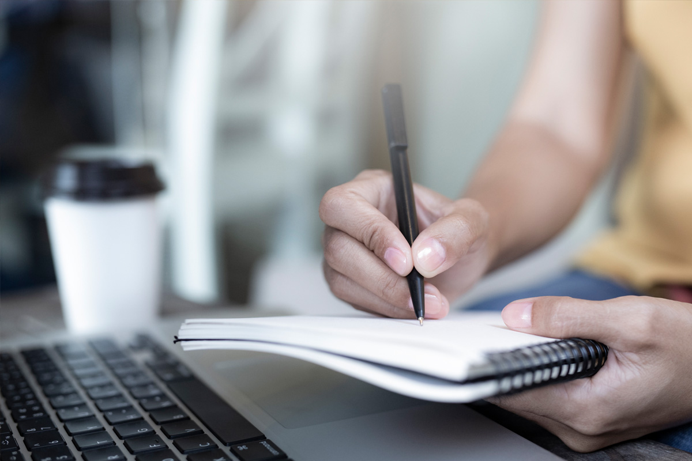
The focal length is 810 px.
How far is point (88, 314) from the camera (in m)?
0.621
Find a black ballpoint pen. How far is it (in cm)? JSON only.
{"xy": [402, 185], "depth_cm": 47.3}
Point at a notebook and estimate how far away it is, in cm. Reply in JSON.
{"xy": [412, 350], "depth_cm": 34.6}
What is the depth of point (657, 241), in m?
0.715
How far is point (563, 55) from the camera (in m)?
0.724
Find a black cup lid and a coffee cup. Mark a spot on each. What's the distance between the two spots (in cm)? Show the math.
Black cup lid: pixel (101, 179), depth ≈ 59.1 cm
Coffee cup: pixel (105, 242), depth ≈ 60.6 cm
Gap across the image ≈ 4.6 cm
Depth gap = 60.6 - 59.1 = 1.5 cm
Straight-line distance = √(gap across the image² + depth gap²) = √(4.6² + 1.5²) = 4.8 cm
